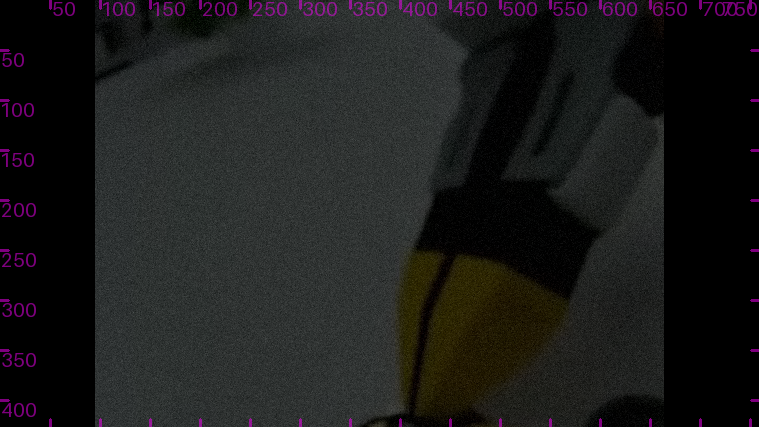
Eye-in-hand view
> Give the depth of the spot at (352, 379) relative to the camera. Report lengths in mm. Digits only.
165
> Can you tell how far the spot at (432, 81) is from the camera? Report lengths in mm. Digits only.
497
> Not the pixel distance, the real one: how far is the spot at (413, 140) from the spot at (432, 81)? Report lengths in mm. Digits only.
175
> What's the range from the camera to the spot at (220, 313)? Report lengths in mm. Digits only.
206
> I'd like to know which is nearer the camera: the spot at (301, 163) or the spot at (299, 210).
spot at (299, 210)
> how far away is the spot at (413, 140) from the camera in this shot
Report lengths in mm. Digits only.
353
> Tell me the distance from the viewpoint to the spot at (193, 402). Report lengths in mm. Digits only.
161
